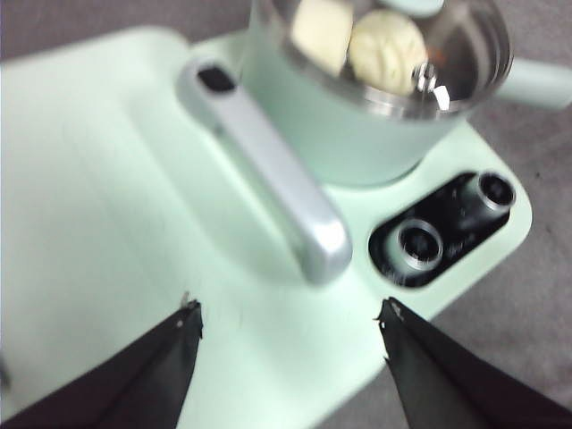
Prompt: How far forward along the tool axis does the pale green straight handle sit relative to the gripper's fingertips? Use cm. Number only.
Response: 19.1

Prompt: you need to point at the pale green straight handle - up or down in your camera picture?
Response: up

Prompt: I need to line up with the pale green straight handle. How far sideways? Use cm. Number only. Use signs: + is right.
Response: +17.5

